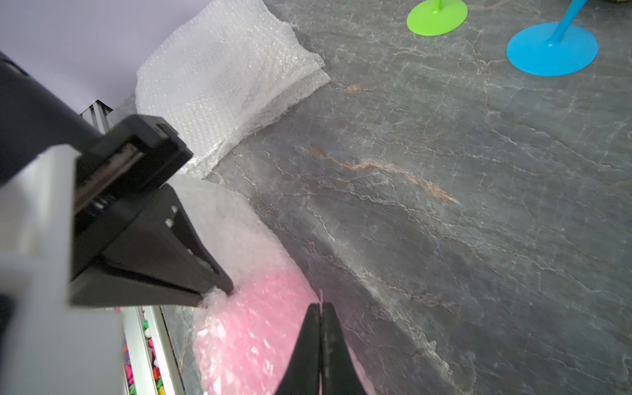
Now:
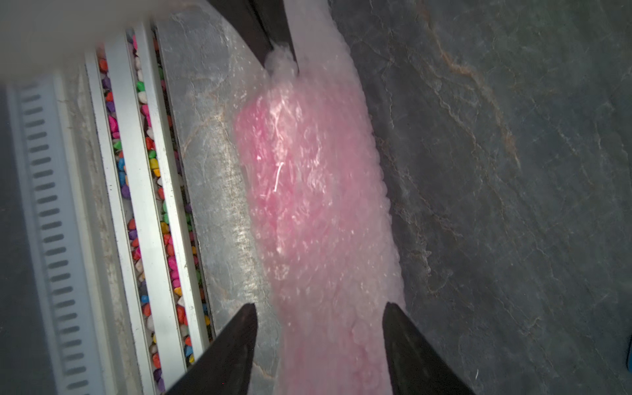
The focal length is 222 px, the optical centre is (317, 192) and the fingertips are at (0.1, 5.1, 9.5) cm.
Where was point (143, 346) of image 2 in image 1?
out of view
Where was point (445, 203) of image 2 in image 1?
[416, 278]
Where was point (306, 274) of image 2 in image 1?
out of view
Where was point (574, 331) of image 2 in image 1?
out of view
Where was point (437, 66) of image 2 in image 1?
[343, 175]
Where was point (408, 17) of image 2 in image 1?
[307, 160]
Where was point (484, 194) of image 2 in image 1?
[445, 247]
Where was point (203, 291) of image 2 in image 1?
out of view
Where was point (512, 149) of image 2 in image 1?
[441, 194]
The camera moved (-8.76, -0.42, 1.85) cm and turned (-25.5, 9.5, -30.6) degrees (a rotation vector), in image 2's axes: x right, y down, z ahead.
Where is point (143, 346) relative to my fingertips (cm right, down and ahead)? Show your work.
In image 1: out of view, so can't triangulate
Depth by eye ≈ 19.6 cm
Right of the camera ≈ -15.5 cm
Down from the camera ≈ 12.8 cm
From the fingertips = (right, down, depth) - fingertips = (-15.5, 12.8, 19.6) - (0.1, 5.1, 9.5) = (-15.6, 7.7, 10.1) cm
Would closing now pinch that exact spot? no
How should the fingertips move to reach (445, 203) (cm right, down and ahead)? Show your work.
In image 1: (416, 278)
Lens distortion: small
With the camera's turn undone = (416, 278) rotated by (25.5, -9.5, 30.6) degrees = (344, 202)
Shift in x = 344 - 445 = -101 px
Pixels from centre = 344 - 317 = 27 px
Depth = (focal length · move right - pixels from centre · move ahead) / shift = (222 · (-8.76) - 27 · 1.85) / (-101) = (-1944.72 - 49.95) / (-101) = -1994.67 / (-101) = 19.7 cm
Right of the camera = (x - centre x) · depth / focal length = (445 - 317) · 19.7 / 222 = 11.4 cm
Down from the camera = (y - centre y) · depth / focal length = (203 - 192) · 19.7 / 222 = 1.0 cm
From the fingertips = (right, down, depth) - fingertips = (11.4, 1.0, 19.7) - (0.1, 5.1, 9.5) = (11.3, -4.1, 10.2) cm
Would closing now pinch that exact spot? no
